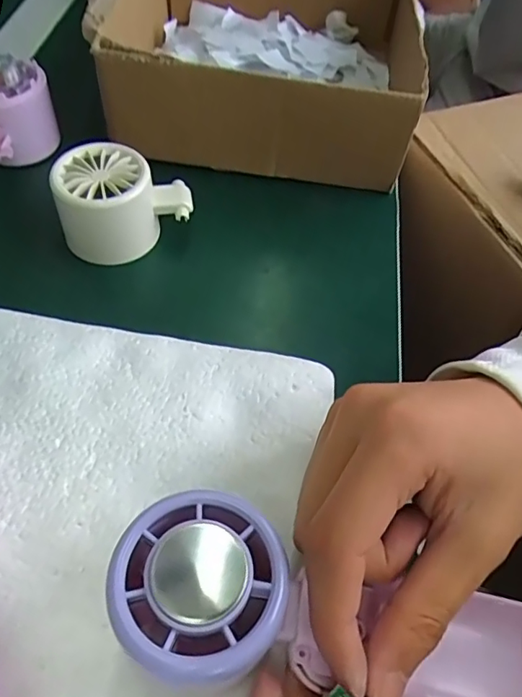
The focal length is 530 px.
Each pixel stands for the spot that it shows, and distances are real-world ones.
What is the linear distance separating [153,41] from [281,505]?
37.6cm

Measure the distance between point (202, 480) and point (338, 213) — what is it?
210mm

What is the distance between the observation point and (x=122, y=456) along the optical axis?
0.793 feet

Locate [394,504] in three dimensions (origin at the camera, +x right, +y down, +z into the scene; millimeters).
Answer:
(42, 49, 168)

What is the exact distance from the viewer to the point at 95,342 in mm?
276

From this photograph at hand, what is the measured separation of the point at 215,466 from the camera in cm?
24.2

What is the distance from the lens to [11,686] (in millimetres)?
190

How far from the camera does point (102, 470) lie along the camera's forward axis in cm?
23.8

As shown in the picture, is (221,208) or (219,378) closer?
(219,378)

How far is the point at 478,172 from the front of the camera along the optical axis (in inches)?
15.78

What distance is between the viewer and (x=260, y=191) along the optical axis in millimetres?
361

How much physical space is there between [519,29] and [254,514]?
67.0 centimetres

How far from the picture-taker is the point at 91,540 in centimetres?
22.0

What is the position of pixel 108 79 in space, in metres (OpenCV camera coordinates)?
(-0.091, -0.160, 0.318)

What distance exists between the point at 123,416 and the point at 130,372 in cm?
2.5

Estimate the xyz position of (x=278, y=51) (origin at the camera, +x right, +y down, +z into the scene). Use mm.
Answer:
(13, -222, 400)

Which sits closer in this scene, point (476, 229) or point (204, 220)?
point (204, 220)

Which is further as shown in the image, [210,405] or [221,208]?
[221,208]

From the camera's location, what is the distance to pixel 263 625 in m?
0.158

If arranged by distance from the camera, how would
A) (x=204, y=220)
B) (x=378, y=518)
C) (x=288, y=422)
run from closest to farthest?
(x=378, y=518) → (x=288, y=422) → (x=204, y=220)

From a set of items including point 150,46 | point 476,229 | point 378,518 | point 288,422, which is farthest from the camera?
point 150,46

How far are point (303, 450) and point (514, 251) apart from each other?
0.698ft

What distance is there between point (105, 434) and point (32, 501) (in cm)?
4.1
